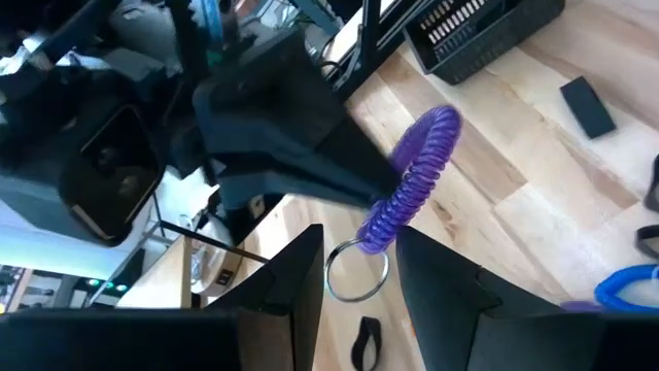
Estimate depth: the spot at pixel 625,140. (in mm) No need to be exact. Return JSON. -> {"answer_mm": 262}
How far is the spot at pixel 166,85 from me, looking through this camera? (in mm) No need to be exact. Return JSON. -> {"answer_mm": 130}
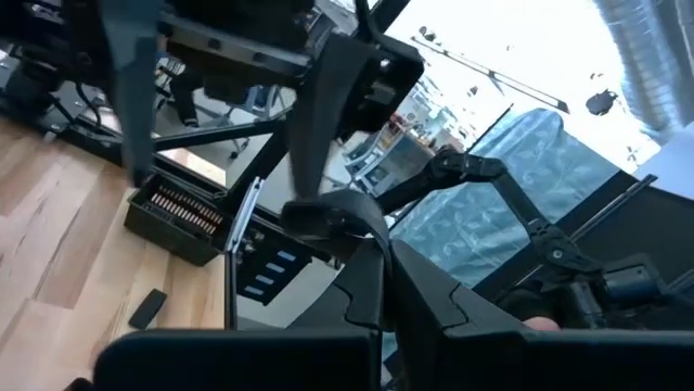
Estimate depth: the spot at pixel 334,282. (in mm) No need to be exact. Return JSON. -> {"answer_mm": 75}
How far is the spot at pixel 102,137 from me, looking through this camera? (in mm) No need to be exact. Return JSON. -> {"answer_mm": 595}
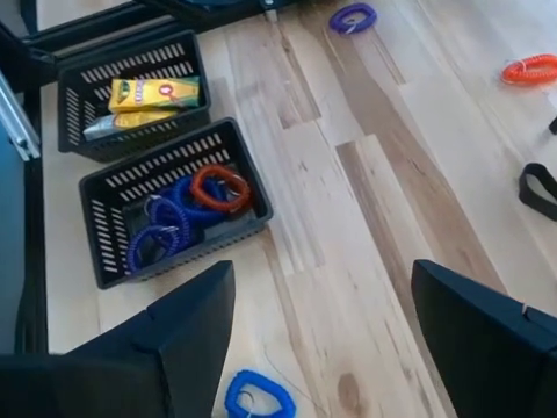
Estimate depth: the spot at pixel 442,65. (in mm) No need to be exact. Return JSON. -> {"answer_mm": 407}
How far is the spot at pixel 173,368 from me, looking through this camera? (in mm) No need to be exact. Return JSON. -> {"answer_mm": 64}
